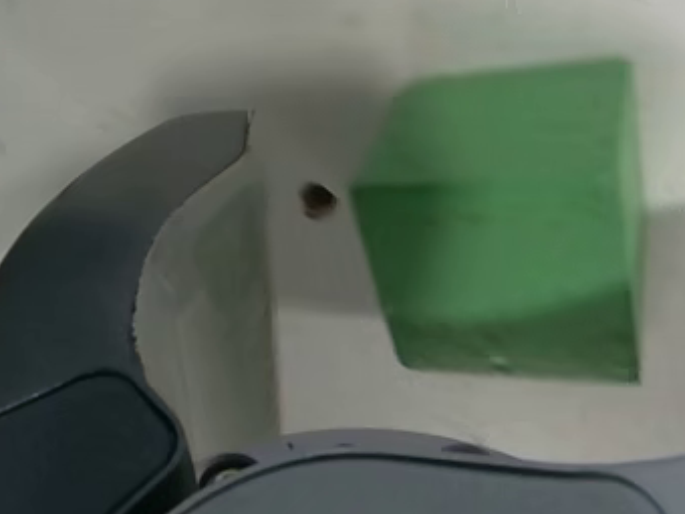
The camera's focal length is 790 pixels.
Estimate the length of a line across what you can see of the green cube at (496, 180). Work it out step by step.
Actual size ≈ 5.5 cm
Endpoints: (496, 69), (496, 371)
Size in pixels = 371 − 69 = 302 px
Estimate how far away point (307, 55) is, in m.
0.16
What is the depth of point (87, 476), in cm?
6.5
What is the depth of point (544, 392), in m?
0.19
